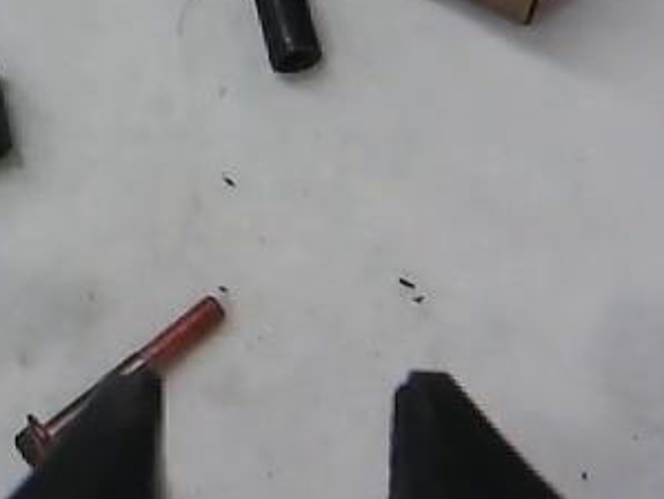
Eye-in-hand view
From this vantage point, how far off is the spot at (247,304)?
In this image, the depth of the spot at (247,304) is roughly 35.5 cm.

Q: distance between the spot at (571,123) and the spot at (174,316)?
The real-world distance between the spot at (571,123) and the spot at (174,316) is approximately 14.8 cm.

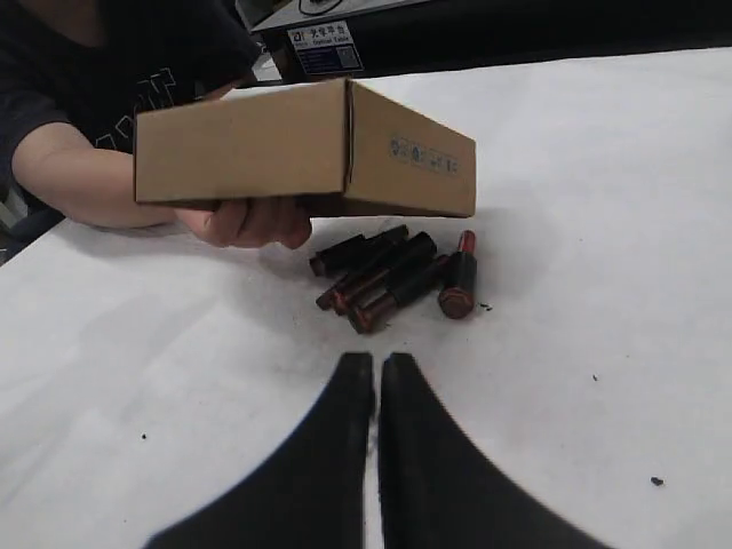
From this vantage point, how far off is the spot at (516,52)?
In this image, the depth of the spot at (516,52) is roughly 67.0 cm.

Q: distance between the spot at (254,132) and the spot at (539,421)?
The real-world distance between the spot at (254,132) and the spot at (539,421) is approximately 18.3 cm.

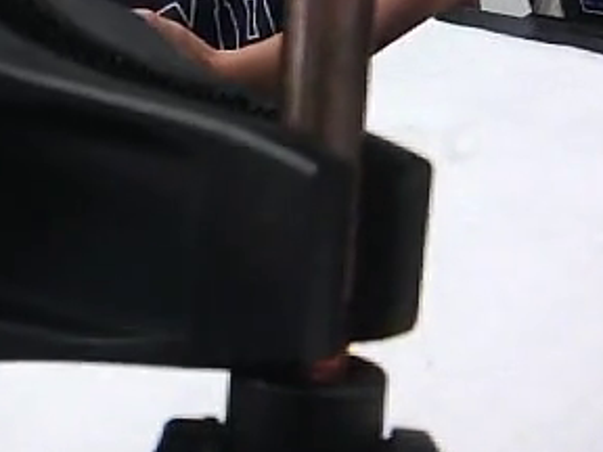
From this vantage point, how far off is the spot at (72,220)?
In this image, the depth of the spot at (72,220) is roughly 11.4 cm.

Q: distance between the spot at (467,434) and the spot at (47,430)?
The real-world distance between the spot at (467,434) and the spot at (47,430) is approximately 24.1 cm.

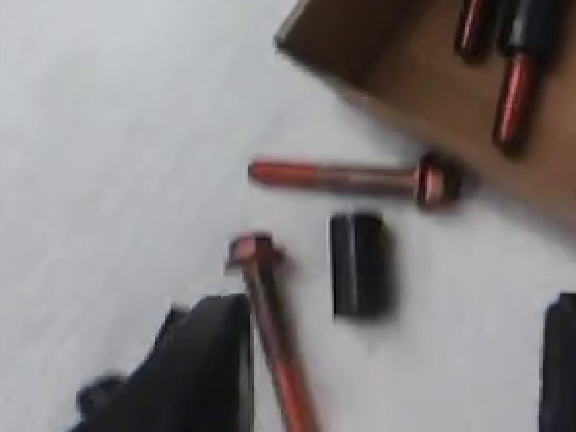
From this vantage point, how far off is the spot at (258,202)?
In this image, the depth of the spot at (258,202) is roughly 33.0 cm.

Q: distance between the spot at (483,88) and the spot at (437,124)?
The real-world distance between the spot at (483,88) and the spot at (437,124) is approximately 1.9 cm.

